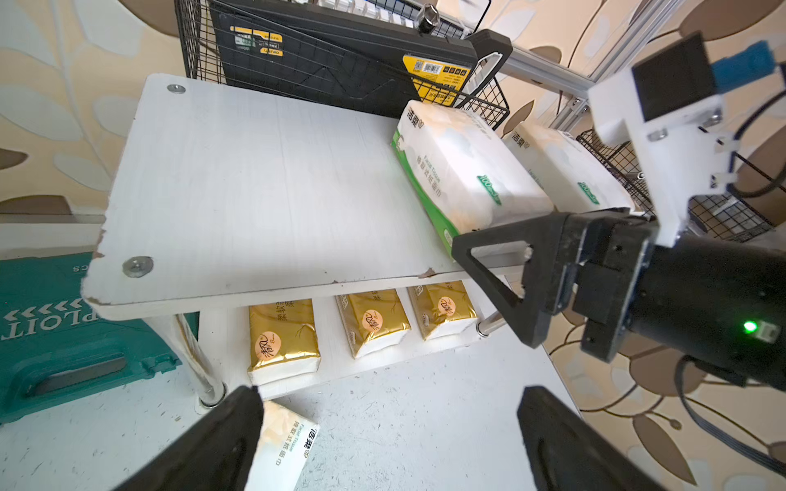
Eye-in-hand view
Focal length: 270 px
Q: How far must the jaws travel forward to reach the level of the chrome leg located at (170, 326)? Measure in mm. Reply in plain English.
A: To be level with the chrome leg located at (170, 326), the gripper must still advance 68 mm.
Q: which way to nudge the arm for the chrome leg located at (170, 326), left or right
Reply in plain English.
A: To bring the tool in line with the chrome leg located at (170, 326), nudge it left.
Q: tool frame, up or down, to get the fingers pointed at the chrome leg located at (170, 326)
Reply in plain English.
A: For pointing at the chrome leg located at (170, 326), the required vertical shift in gripper coordinates is down.
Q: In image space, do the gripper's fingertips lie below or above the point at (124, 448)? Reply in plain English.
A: The gripper's fingertips appear above the point at (124, 448) in the photo.
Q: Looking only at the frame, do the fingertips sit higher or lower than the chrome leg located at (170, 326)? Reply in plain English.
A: The fingertips are lower in the frame.
